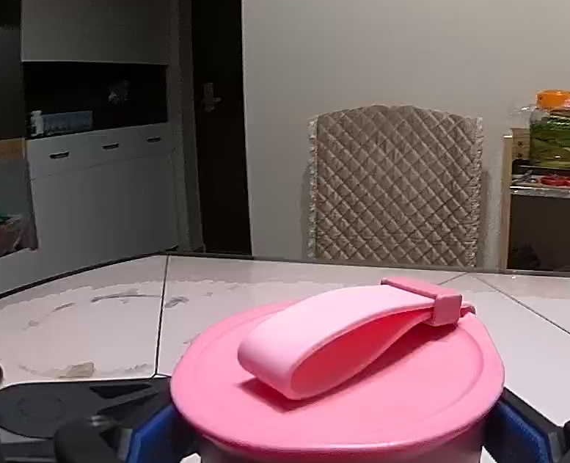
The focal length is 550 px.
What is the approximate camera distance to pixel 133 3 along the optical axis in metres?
2.718

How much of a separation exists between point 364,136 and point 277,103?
331 mm

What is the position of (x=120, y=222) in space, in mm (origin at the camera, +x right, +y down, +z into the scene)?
(-852, -52, 2750)

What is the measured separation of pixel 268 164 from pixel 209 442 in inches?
57.05

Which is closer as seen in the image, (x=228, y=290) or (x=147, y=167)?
(x=228, y=290)

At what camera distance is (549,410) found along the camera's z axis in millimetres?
327

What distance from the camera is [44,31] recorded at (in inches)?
86.37

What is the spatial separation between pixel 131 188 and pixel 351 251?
6.000ft

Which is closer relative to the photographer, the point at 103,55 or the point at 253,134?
the point at 253,134

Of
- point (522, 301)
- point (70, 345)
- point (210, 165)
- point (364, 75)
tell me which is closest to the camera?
point (70, 345)

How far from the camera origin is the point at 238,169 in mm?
3203

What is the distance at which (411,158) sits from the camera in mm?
1238

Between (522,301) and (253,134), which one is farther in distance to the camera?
(253,134)

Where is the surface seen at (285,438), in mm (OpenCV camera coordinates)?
(-1, 41, 103)

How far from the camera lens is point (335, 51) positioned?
54.74 inches

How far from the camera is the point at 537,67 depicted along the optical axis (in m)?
1.191

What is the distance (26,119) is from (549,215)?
2.105m

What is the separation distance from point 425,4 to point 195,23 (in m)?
2.167

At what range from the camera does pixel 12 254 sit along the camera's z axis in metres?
2.105

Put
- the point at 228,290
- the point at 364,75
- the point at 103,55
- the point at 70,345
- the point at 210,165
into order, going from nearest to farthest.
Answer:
the point at 70,345 → the point at 228,290 → the point at 364,75 → the point at 103,55 → the point at 210,165

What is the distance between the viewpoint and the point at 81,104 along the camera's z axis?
105.75 inches

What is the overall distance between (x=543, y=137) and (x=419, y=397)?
115.6 cm

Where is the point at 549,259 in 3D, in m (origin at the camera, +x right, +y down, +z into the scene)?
(0.614, 0.060, 1.172)
